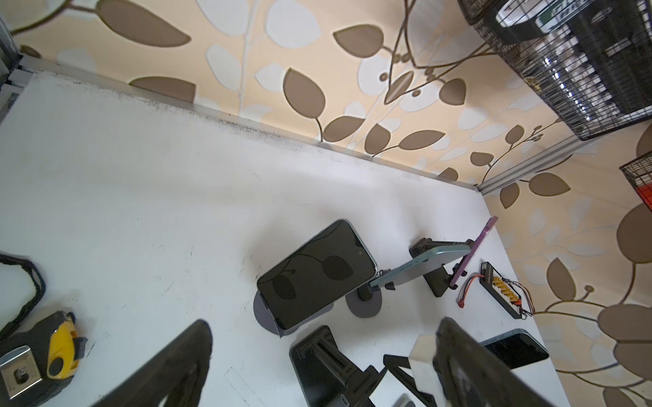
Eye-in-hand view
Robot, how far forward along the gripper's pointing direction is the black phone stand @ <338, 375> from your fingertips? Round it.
9 centimetres.
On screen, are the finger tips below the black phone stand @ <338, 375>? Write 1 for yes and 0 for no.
0.
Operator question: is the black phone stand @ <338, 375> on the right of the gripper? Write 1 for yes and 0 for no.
1
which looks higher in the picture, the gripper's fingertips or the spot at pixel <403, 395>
The gripper's fingertips.
